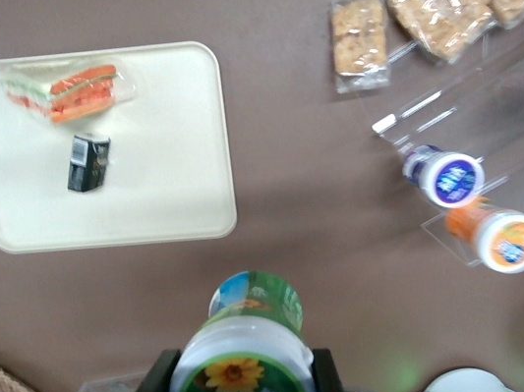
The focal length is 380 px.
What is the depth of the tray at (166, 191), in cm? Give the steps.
True size ≈ 27.1 cm
Edge pixels: (83, 53), (102, 245)
Size in pixels = √((102 − 83)² + (245 − 53)²) = 193 px
Depth = focal length × true size / size in pixels = 380 × 27.1 / 193 = 53.4 cm
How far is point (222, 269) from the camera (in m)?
0.594
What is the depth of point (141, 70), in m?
0.499
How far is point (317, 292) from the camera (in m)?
0.606
